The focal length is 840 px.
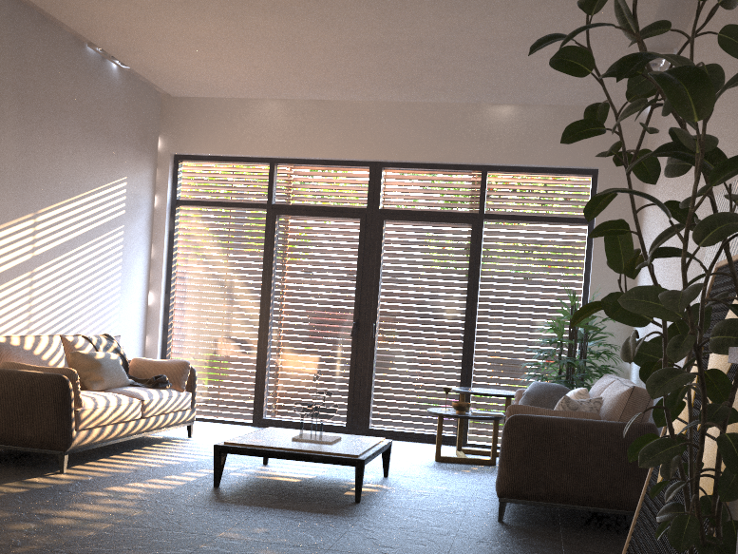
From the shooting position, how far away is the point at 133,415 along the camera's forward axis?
21.9 feet

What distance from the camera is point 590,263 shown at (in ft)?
27.9

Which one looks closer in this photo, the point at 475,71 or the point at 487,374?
the point at 475,71

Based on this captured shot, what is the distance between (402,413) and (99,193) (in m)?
3.74

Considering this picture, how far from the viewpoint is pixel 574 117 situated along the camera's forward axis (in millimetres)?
8539

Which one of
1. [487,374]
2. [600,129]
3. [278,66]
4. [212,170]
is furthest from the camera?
[212,170]

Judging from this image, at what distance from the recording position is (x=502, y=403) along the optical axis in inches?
340

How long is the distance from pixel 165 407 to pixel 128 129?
3.08 meters

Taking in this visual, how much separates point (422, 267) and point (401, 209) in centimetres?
65

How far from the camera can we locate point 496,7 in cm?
598

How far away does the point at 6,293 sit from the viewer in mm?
6835

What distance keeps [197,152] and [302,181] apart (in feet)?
3.91

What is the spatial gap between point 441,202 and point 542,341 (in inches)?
83.0

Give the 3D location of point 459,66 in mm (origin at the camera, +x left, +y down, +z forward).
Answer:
(-768, -1772, 7332)

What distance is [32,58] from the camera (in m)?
7.12

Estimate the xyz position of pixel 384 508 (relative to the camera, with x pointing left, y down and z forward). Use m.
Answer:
(-0.10, 1.49, 5.30)

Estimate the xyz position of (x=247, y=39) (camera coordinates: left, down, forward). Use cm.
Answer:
(99, -192, 706)

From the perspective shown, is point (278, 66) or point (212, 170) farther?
point (212, 170)

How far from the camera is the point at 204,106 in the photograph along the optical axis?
9.32 meters

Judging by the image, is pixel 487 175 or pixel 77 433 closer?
pixel 77 433

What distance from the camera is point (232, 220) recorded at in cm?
936

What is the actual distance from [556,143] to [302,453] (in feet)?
15.0

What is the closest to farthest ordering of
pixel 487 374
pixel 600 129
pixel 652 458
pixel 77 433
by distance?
1. pixel 652 458
2. pixel 600 129
3. pixel 77 433
4. pixel 487 374
